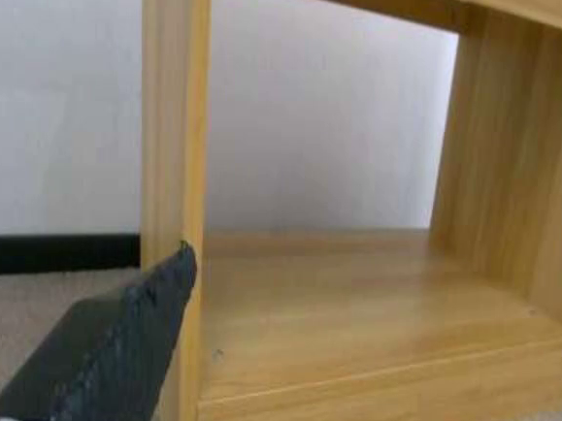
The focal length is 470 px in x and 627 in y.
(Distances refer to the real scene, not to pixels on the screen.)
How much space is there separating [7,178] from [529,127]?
0.79 meters

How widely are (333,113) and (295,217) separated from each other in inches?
6.83

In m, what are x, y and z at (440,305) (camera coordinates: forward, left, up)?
(0.649, -0.232, -0.102)

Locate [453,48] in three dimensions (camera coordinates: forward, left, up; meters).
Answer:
(1.011, -0.383, 0.269)

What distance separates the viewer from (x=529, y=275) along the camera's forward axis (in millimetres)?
700

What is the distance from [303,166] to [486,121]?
35.4 cm

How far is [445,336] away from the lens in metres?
0.57

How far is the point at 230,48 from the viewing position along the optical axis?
0.85 metres

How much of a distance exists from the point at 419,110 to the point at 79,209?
26.65 inches

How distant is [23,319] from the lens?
2.208ft

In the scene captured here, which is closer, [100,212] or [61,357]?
[61,357]

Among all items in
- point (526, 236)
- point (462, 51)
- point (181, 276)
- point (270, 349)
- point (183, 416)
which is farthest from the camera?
point (462, 51)

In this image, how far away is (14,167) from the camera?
29.73 inches

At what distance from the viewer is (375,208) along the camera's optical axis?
3.366 feet

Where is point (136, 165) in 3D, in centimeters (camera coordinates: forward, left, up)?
(80.9, 22.7, 5.3)

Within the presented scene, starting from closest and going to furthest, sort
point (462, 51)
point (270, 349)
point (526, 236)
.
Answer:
1. point (270, 349)
2. point (526, 236)
3. point (462, 51)

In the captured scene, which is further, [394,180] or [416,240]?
[394,180]

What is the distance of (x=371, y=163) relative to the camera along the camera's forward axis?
3.275ft

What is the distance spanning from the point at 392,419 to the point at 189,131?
1.074 feet

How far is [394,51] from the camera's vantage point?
96.3cm

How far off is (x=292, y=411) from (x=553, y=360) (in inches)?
15.40

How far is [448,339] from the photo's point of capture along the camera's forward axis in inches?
22.38

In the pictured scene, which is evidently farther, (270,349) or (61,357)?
(270,349)
